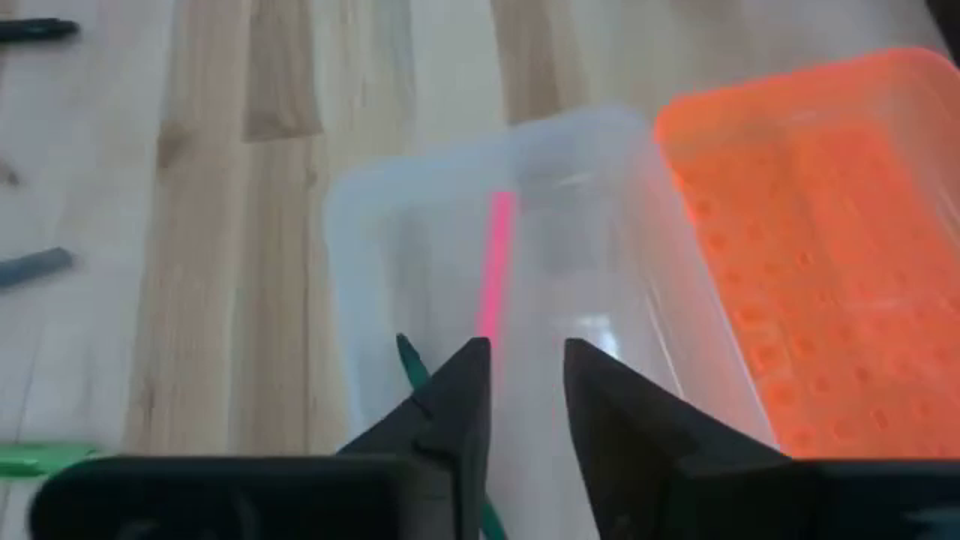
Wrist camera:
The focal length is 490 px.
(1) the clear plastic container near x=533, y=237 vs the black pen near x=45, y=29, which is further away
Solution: The black pen is the farther one.
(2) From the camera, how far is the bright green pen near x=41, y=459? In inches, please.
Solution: I'd say 7.5 inches.
